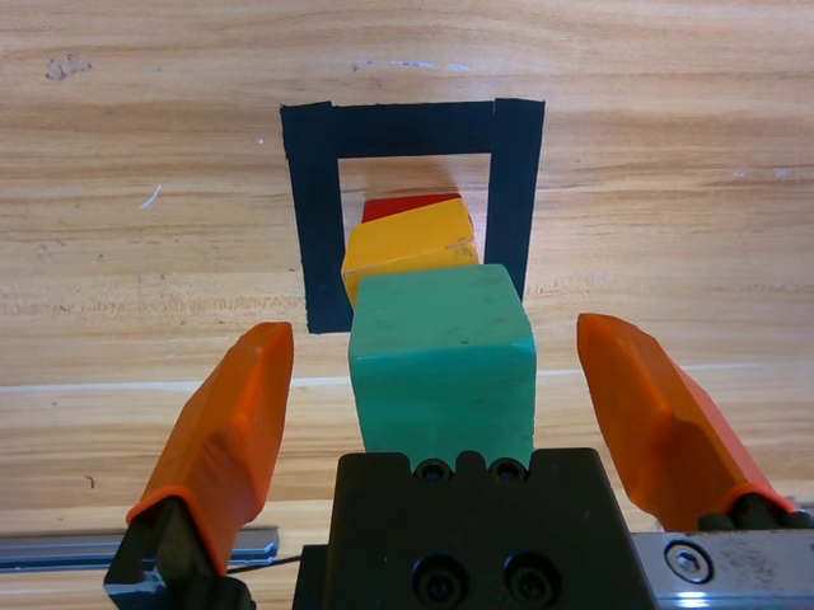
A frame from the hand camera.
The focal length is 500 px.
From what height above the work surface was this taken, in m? About 0.207 m.
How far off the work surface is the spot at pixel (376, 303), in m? About 0.101 m.
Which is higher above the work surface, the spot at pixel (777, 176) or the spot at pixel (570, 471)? The spot at pixel (570, 471).
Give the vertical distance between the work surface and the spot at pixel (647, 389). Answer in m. About 0.127 m.
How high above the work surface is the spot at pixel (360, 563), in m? About 0.167 m.
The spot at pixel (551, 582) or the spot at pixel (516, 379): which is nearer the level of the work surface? The spot at pixel (516, 379).
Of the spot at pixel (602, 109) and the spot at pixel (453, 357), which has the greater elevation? The spot at pixel (453, 357).
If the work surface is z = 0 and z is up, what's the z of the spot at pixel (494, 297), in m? About 0.103 m.
